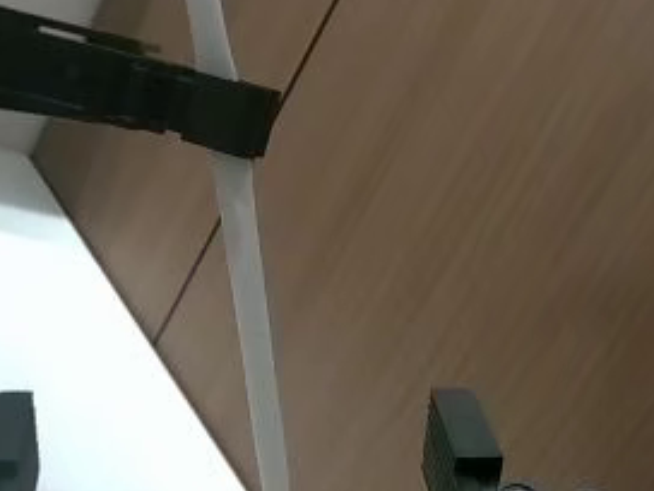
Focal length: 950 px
- more distant: the spot at x=128, y=268 or the straw at pixel x=248, y=253: the spot at x=128, y=268
- greater camera distance (the spot at x=1, y=239, the spot at x=446, y=85): the spot at x=1, y=239
- estimated depth of the spot at x=306, y=97: 68.4 centimeters
